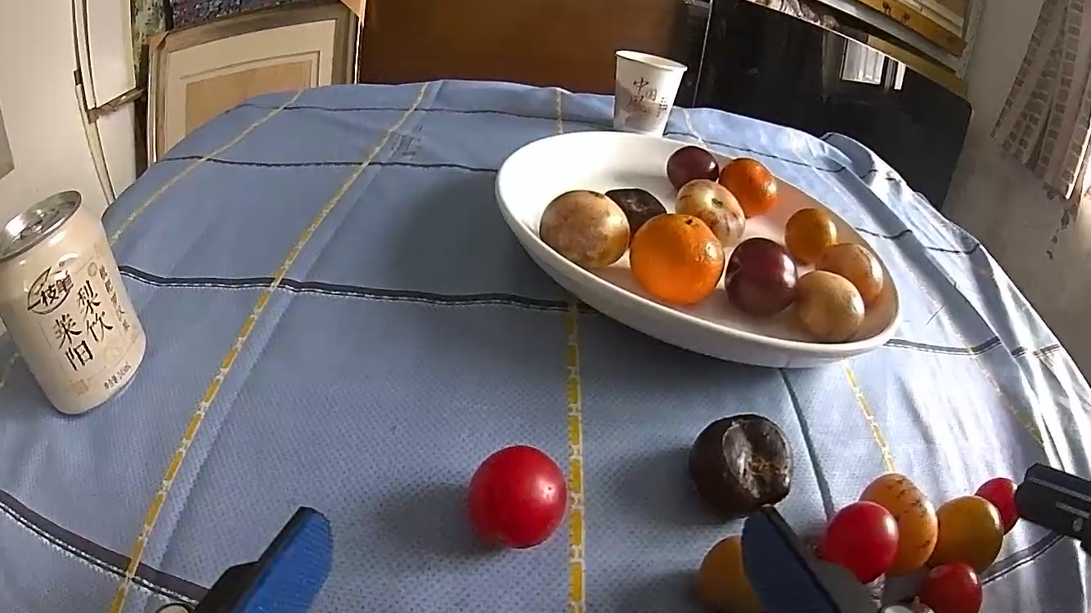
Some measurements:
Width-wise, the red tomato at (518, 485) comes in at 3 centimeters.
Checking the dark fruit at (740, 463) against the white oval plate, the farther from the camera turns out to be the white oval plate.
